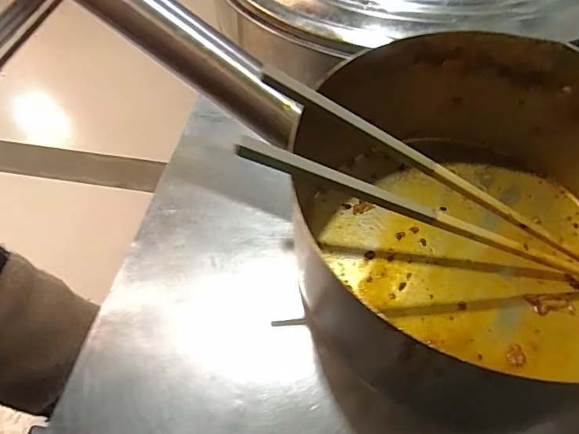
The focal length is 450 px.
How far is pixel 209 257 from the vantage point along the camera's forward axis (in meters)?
0.28

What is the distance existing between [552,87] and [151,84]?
2.39 metres

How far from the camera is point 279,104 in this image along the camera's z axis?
0.26m

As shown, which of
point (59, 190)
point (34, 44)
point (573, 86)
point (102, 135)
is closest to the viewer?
point (573, 86)

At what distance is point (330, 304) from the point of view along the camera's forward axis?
0.821 feet

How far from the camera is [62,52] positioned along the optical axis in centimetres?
228.6

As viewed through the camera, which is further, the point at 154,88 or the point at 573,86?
the point at 154,88

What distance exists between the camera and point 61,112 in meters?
2.45

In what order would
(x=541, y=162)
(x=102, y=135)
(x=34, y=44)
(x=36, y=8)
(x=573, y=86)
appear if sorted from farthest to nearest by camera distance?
1. (x=102, y=135)
2. (x=34, y=44)
3. (x=36, y=8)
4. (x=541, y=162)
5. (x=573, y=86)

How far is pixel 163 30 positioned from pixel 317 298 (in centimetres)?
18.1

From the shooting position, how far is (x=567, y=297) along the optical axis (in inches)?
10.04

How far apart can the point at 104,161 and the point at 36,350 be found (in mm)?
1276

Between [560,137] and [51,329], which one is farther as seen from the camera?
[51,329]

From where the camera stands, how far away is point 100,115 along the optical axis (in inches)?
97.29

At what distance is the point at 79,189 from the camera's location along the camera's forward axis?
1.43m

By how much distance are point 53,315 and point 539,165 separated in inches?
13.75

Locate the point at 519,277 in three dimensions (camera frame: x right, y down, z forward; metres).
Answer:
(0.137, 0.036, 0.263)

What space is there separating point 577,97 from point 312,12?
25.5 centimetres

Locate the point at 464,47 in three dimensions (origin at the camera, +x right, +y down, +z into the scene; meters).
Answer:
(0.105, -0.102, 0.265)

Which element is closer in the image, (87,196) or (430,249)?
(430,249)

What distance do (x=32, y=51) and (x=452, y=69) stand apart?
8.344 feet

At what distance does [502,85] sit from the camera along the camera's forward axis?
0.28 m

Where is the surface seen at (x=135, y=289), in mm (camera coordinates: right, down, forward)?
(-91, 43, 268)
